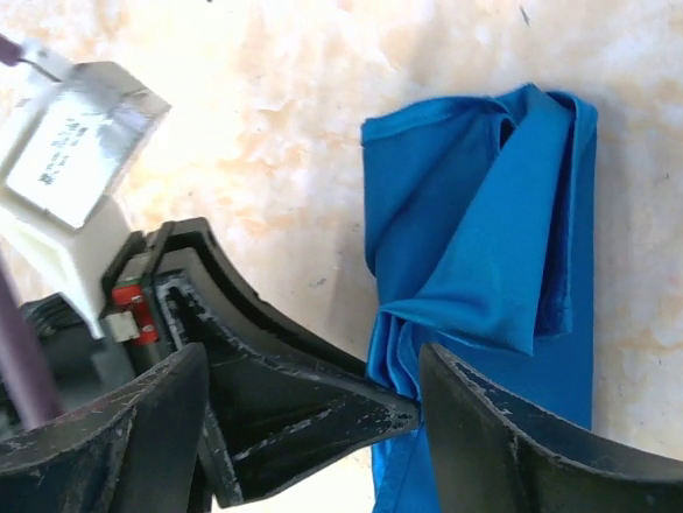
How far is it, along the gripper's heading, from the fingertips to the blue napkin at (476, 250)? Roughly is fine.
roughly 0.03 m

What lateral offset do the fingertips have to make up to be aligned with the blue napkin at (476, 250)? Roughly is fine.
0.05 m right

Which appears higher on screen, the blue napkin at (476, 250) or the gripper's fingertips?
the blue napkin at (476, 250)

